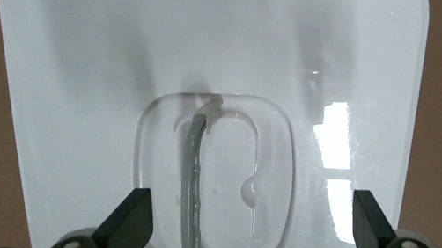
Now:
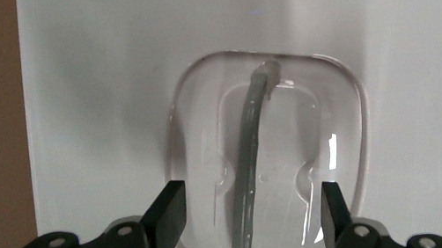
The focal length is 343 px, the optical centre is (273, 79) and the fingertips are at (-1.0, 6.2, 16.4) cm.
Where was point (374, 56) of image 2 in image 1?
[298, 95]
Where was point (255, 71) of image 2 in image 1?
[197, 111]
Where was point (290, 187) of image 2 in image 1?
[236, 197]
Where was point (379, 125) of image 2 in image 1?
[305, 148]
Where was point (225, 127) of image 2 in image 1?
[180, 151]
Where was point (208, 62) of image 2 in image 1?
[165, 101]
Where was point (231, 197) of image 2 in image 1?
[182, 208]
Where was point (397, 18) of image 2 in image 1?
[314, 65]
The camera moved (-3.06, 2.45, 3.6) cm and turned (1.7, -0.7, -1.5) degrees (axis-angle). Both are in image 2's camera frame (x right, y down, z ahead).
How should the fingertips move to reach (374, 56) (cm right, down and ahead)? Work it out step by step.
Same point in image 1: (298, 95)
Lens distortion: small
Without the rotation = (298, 95) rotated by (-1.7, 0.7, 1.5) degrees = (302, 106)
Parallax in x = 302 − 374 = -72 px
Pixels from centre = 302 − 273 = 29 px
Depth = (focal length × move right − pixels from centre × move ahead) / parallax = (343 × (-3.06) − 29 × 3.6) / (-72) = (-1049.58 − 104.4) / (-72) = -1153.98 / (-72) = 16.0 cm
Right of the camera = (x − centre x) × depth / focal length = (374 − 273) × 16.0 / 343 = 4.7 cm
Down from the camera = (y − centre y) × depth / focal length = (56 − 79) × 16.0 / 343 = -1.1 cm
Offset = (right, down, depth) − fingertips = (4.7, -1.1, 16.0) − (-1.0, 6.2, 16.4) = (5.7, -7.3, -0.4) cm
If I closed now, would that point be between the fingertips? no
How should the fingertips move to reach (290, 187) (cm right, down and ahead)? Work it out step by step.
Same point in image 1: (236, 197)
Lens distortion: small
Without the rotation = (236, 197) rotated by (-1.7, 0.7, 1.5) degrees = (237, 207)
Parallax in x = 237 − 290 = -53 px
Pixels from centre = 237 − 273 = -36 px
Depth = (focal length × move right − pixels from centre × move ahead) / parallax = (343 × (-3.06) − (-36) × 3.6) / (-53) = (-1049.58 − (-129.6)) / (-53) = -919.98 / (-53) = 17.4 cm
Right of the camera = (x − centre x) × depth / focal length = (290 − 273) × 17.4 / 343 = 0.9 cm
Down from the camera = (y − centre y) × depth / focal length = (187 − 79) × 17.4 / 343 = 5.5 cm
Offset = (right, down, depth) − fingertips = (0.9, 5.5, 17.4) − (-1.0, 6.2, 16.4) = (1.9, -0.7, 1.0) cm
If I closed now, would that point be between the fingertips? maybe
